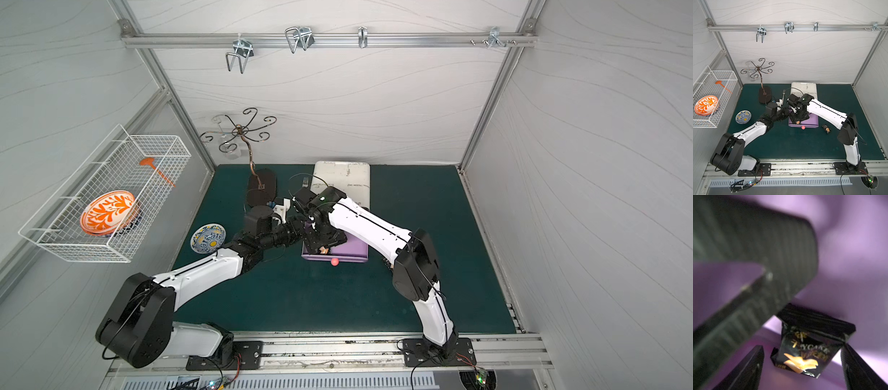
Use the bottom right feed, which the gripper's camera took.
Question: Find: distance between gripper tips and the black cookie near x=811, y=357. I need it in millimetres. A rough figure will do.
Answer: 7

